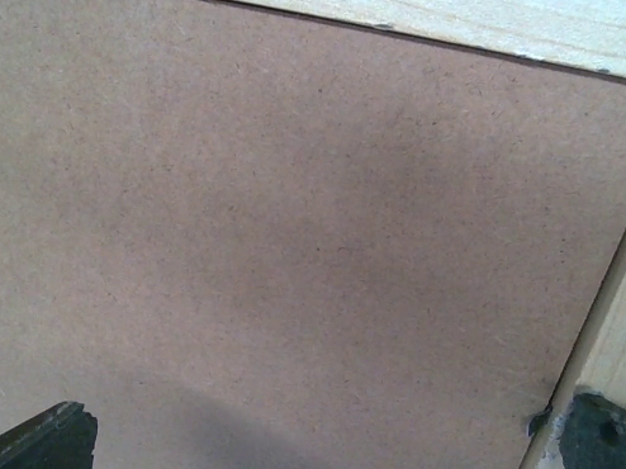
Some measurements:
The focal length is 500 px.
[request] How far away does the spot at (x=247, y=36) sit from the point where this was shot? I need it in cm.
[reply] 9.9 centimetres
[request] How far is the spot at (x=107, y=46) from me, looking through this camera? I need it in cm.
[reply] 11.0 centimetres
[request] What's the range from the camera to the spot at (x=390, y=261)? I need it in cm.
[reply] 10.5 centimetres
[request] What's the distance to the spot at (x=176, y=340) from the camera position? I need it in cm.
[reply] 13.1 centimetres
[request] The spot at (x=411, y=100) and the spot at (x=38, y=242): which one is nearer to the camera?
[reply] The spot at (x=411, y=100)
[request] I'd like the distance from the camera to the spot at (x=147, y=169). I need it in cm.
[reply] 11.6 centimetres
